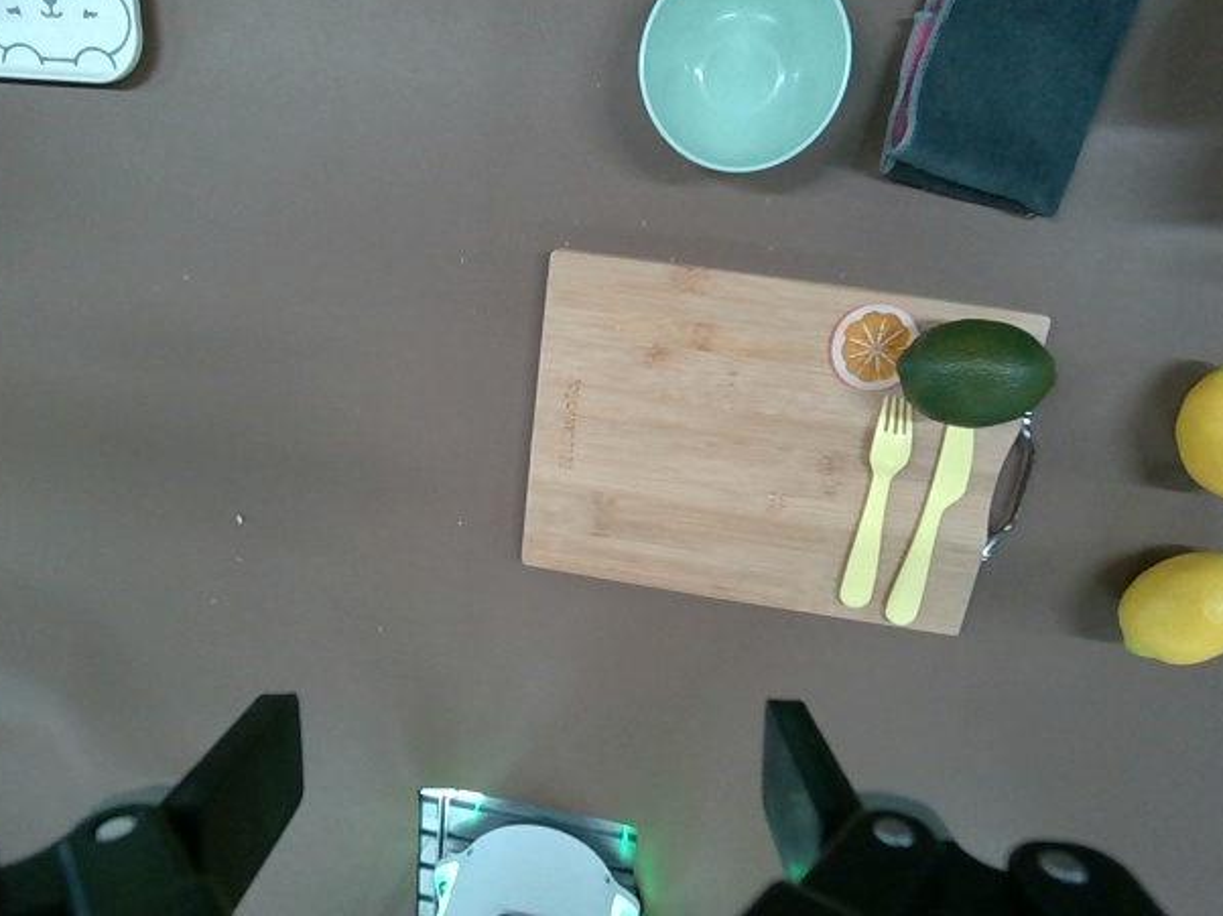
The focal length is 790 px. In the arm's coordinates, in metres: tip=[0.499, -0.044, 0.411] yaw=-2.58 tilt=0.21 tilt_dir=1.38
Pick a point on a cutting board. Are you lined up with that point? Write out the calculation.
Cutting board: pixel (697, 464)
Going straight down, the gripper lands at: (654, 364)
Offset right in the picture ~ 0.032 m
Offset up in the picture ~ -0.072 m
Picture right, in the arm's axes = (cos(yaw), sin(yaw)) = (cos(-2.58), sin(-2.58)) = (-0.846, -0.533)
Picture up, in the arm's axes = (-sin(yaw), cos(yaw)) = (0.533, -0.846)
Move = offset right * picture right + offset up * picture up = 0.032 * (-0.846, -0.533) + (-0.072) * (0.533, -0.846) = (-0.065, 0.044) m
Target = tip + move = (0.499, -0.044) + (-0.065, 0.044) = (0.434, 0.000) m
Length of the move = sqrt((-0.065)**2 + 0.044**2) = 0.078 m
Lined up (within 0.02 m)? 0.078 >= 0.02, so no
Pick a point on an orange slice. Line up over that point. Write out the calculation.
Orange slice: pixel (874, 336)
Going straight down, the gripper lands at: (654, 364)
Offset right in the picture ~ 0.144 m
Offset up in the picture ~ 0.022 m
Picture right, in the arm's axes = (cos(yaw), sin(yaw)) = (cos(-2.58), sin(-2.58)) = (-0.846, -0.533)
Picture up, in the arm's axes = (-sin(yaw), cos(yaw)) = (0.533, -0.846)
Move = offset right * picture right + offset up * picture up = 0.144 * (-0.846, -0.533) + 0.022 * (0.533, -0.846) = (-0.110, -0.095) m
Target = tip + move = (0.499, -0.044) + (-0.110, -0.095) = (0.389, -0.139) m
Length of the move = sqrt((-0.110)**2 + (-0.095)**2) = 0.145 m
Lined up before moving (within 0.02 m)? 0.145 >= 0.02, so no
